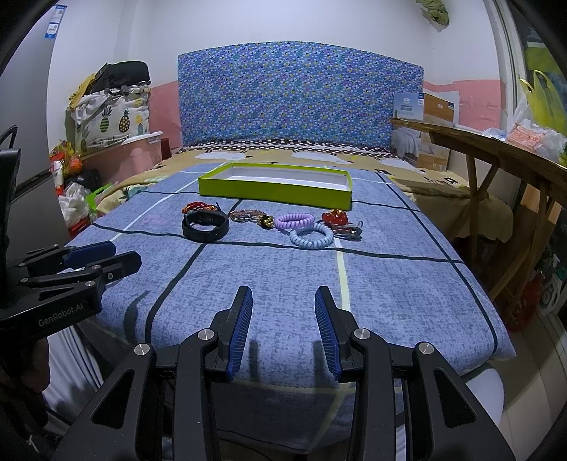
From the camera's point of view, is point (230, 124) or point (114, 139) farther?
point (230, 124)

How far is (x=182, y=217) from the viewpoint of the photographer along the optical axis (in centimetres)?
31.9

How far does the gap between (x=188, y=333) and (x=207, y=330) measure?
0.272 ft

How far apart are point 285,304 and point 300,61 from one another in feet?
5.57

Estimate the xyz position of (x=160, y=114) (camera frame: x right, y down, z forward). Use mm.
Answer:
(-1004, -1015, 1379)

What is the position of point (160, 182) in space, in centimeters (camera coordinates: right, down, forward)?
(-31.5, -14.5, 48.9)

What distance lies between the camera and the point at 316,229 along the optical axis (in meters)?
0.28

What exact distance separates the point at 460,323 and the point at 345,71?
5.675ft

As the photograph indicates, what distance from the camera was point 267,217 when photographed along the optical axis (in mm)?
294

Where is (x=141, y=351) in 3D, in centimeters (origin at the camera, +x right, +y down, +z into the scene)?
(-5.2, 4.2, 6.1)

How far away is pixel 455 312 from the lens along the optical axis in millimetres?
151

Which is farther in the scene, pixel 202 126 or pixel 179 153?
pixel 202 126

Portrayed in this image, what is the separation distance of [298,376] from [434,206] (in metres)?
0.83

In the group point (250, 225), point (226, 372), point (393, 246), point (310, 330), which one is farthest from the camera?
point (250, 225)

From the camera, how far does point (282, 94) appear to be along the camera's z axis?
1.35 meters

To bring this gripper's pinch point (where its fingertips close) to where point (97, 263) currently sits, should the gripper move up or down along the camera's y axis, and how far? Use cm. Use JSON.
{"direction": "up", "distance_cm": 1.8}

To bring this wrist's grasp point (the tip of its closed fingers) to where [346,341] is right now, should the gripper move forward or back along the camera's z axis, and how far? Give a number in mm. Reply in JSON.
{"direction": "back", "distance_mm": 57}

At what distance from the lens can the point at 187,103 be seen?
1.37m

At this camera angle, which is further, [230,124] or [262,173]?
[230,124]

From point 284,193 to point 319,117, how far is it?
4.522ft

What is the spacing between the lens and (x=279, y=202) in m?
0.37

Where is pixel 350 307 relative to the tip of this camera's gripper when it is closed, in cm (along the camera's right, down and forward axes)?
(5.6, 2.1, 4.0)

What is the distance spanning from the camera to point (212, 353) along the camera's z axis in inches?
2.74

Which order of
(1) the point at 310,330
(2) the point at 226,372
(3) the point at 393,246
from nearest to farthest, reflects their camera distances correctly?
(2) the point at 226,372 < (1) the point at 310,330 < (3) the point at 393,246

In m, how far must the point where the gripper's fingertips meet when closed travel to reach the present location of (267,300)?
0.05

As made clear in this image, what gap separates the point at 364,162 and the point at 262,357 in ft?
3.94

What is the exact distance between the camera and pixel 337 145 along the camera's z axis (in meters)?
1.46
